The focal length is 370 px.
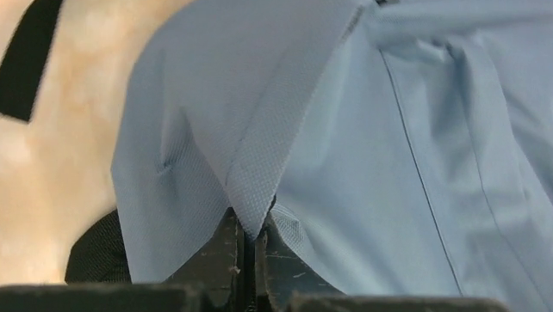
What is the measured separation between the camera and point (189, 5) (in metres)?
0.229

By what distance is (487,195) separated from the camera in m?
0.295

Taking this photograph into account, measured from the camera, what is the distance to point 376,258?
0.872 ft

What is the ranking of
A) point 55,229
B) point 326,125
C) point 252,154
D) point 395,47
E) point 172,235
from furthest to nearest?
point 395,47 → point 326,125 → point 55,229 → point 172,235 → point 252,154

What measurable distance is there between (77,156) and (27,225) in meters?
0.045

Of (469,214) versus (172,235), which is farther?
(469,214)

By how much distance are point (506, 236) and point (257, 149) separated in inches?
9.86

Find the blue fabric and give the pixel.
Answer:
(283, 113)

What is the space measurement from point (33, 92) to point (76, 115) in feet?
0.079

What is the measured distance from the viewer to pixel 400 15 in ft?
0.962

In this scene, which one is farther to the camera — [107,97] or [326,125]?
[326,125]

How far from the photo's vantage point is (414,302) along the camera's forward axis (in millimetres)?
33

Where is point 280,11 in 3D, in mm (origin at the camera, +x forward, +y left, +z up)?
(210, -2, 80)

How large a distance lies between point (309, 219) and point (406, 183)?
86 millimetres

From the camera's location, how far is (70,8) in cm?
20.3

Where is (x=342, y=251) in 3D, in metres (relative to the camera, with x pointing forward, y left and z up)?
(0.256, -0.045, -0.066)

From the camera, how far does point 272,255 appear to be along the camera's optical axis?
9.5 centimetres

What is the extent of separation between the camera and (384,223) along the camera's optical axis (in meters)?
0.274
